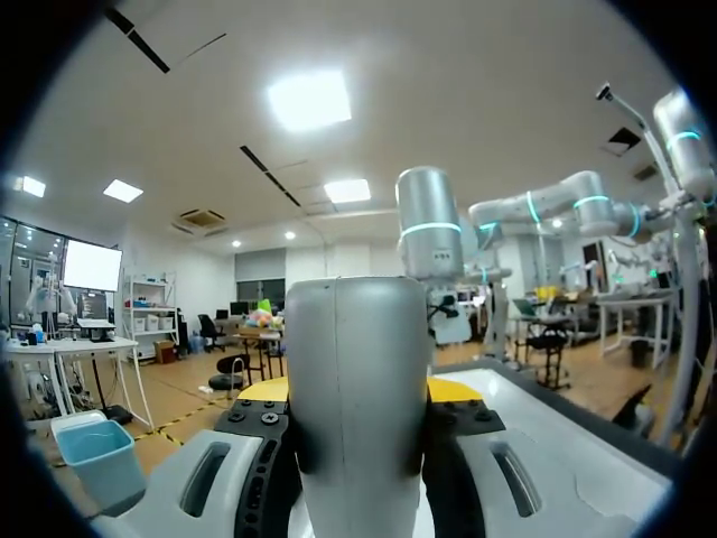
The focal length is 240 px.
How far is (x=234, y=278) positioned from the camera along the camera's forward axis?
539.5cm

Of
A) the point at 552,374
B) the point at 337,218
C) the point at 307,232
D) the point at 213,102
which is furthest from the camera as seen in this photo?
the point at 307,232

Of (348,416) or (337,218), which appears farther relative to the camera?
(337,218)

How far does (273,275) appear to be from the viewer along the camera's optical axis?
17.406 feet

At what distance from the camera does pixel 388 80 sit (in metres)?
1.37

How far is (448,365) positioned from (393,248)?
4.49 meters

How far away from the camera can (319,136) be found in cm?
204.3

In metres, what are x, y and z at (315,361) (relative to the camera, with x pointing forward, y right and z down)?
(0.070, -0.015, 0.026)

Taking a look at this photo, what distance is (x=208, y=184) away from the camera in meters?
2.46

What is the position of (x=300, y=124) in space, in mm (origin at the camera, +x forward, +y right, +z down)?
(1739, -561, -1350)

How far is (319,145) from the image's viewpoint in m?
2.19

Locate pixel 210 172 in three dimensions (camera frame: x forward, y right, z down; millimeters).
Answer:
(2215, -1856, -1268)

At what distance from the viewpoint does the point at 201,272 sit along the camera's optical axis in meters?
4.64

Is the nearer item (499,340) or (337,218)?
(499,340)

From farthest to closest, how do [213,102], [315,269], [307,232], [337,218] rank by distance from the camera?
1. [315,269]
2. [307,232]
3. [337,218]
4. [213,102]

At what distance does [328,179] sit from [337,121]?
1.11 meters

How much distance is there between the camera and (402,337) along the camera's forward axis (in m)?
0.07

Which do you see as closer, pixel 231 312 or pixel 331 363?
pixel 331 363

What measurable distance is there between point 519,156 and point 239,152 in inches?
129.30

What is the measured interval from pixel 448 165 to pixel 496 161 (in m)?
0.66

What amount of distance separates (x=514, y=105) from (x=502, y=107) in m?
0.13

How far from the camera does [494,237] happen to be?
710mm

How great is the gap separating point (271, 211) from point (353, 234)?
190.2 centimetres
